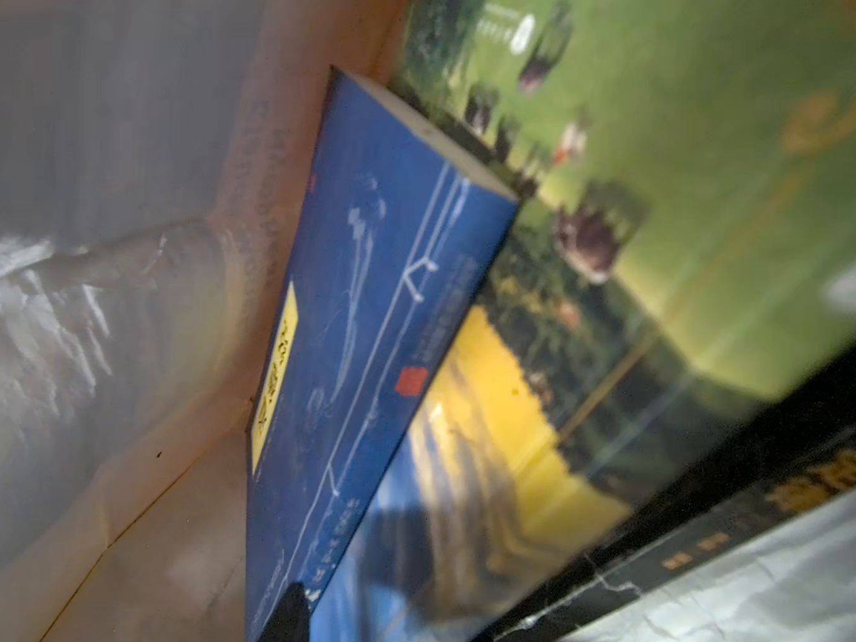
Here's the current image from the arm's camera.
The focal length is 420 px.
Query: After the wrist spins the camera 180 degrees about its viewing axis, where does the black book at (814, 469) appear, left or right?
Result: left
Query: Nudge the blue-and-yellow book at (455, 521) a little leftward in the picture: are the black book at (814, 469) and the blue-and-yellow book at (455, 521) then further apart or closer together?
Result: further apart
